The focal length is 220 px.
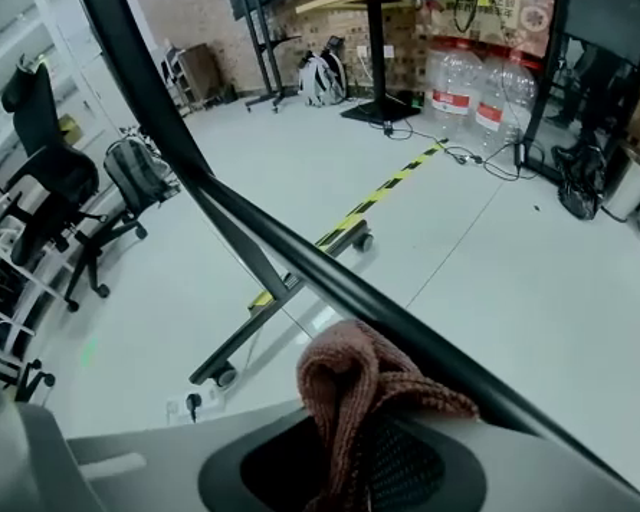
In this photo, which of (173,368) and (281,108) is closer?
(173,368)

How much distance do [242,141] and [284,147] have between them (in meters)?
0.478

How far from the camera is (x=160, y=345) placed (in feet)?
1.878

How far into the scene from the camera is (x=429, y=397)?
0.068 m

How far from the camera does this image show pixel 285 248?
0.137m

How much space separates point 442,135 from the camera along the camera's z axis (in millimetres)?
996

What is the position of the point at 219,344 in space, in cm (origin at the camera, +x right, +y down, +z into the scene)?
(-27.7, 22.8, 53.2)

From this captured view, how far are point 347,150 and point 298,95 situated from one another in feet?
5.179

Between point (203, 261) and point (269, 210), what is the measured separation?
0.308m

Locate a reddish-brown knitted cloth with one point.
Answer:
[354, 391]

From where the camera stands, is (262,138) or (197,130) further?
(197,130)

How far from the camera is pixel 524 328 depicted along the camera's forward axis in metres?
0.361

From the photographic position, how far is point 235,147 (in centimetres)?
144.6

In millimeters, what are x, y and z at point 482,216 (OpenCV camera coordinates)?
(522, -149, 603)

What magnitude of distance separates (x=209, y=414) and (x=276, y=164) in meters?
1.074

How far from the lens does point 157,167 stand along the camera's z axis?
138.1 centimetres

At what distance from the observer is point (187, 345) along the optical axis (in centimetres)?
55.1

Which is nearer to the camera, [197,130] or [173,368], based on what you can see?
[173,368]
